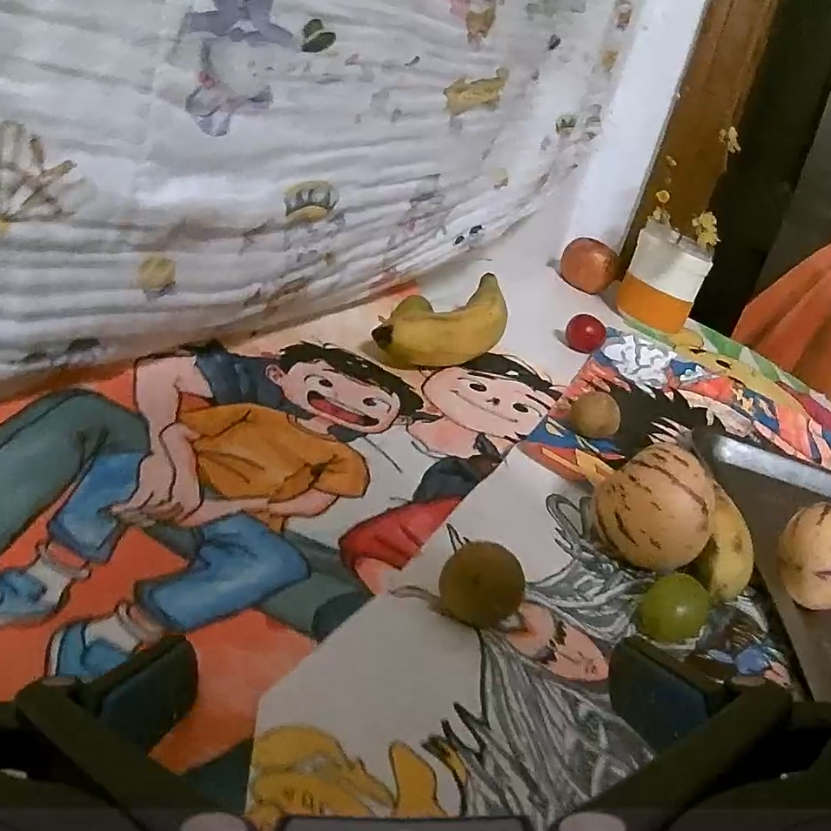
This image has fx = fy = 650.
For the kiwi at pixel (480, 582) to reach the location of the small brown fruit at pixel (595, 412), what distances along the camera's left/right, up/down and forward/back are needed? Round it.
Answer: Right: 8 centimeters, up: 7 centimeters, forward: 15 centimeters.
So the gripper opens to 6 centimeters. Is the kiwi too wide for it?
Answer: No.
